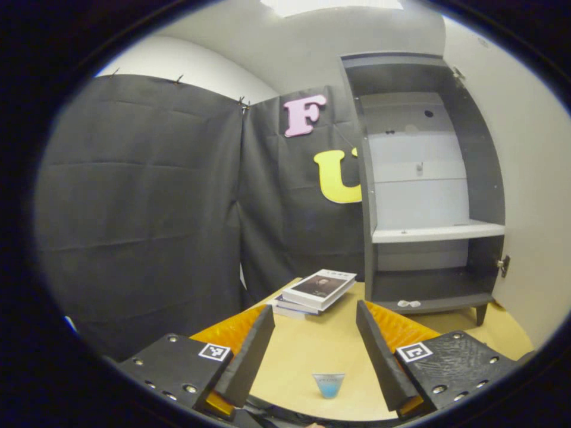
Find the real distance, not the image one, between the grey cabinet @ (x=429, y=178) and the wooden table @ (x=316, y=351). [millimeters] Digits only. 788
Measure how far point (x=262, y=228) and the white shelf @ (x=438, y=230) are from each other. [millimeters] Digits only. 1011
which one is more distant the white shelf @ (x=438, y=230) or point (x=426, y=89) point (x=426, y=89)
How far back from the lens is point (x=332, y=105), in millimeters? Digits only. 1023
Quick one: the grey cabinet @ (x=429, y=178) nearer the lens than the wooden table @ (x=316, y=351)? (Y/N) N
